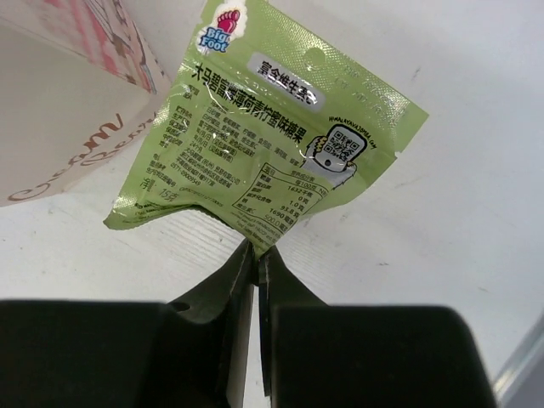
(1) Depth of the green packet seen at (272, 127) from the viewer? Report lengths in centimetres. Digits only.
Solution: 11.0
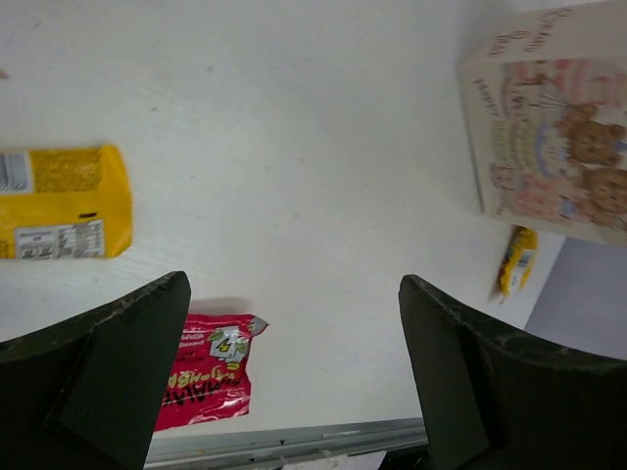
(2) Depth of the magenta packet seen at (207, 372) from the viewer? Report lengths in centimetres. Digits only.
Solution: 29.9
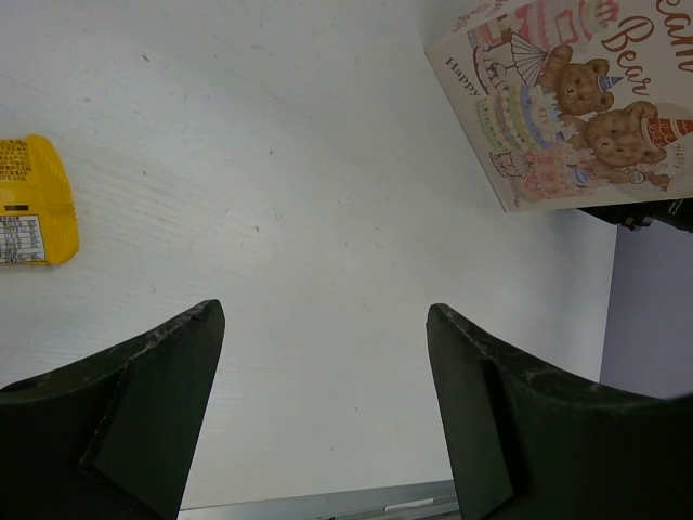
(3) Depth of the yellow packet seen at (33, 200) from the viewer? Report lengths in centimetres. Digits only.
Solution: 20.6
